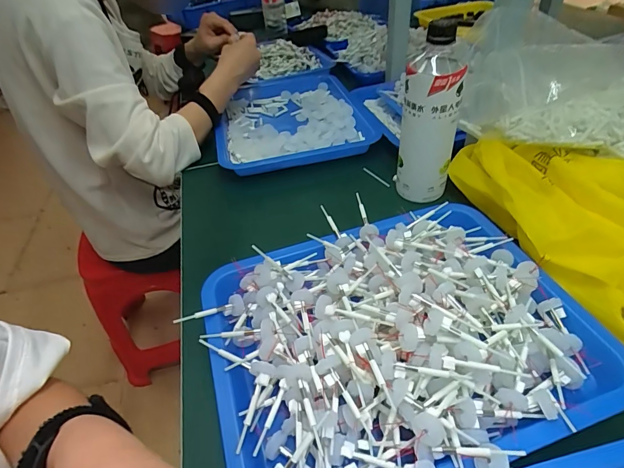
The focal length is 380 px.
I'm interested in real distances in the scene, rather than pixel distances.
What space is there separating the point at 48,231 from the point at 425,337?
193.2 centimetres

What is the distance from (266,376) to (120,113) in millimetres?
442

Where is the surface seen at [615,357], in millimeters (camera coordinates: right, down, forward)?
(251, 102, 309)

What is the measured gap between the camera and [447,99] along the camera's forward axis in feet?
1.404

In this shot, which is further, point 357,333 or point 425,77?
point 425,77

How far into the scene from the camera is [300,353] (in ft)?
1.044

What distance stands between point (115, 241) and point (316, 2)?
3.824ft

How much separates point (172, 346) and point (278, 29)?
0.965 m

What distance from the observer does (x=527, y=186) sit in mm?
409

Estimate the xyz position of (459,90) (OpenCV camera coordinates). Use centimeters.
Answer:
(16.6, -16.1, 42.5)

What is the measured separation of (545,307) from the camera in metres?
0.347

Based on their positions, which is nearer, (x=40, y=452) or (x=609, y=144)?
(x=40, y=452)

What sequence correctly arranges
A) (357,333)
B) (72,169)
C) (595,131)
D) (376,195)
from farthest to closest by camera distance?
(72,169)
(376,195)
(595,131)
(357,333)

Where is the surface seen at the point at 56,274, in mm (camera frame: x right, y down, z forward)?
(-1029, 165, 1547)

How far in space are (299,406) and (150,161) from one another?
17.12 inches

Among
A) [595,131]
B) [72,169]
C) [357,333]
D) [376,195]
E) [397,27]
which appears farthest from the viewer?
[397,27]

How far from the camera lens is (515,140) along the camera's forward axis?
0.441 metres

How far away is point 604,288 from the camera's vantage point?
0.354 meters

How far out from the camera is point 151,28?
1.983m

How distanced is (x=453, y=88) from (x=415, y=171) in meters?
0.116

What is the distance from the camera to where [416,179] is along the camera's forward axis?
50.7 cm

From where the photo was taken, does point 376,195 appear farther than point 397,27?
No

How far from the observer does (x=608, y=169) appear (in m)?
0.391
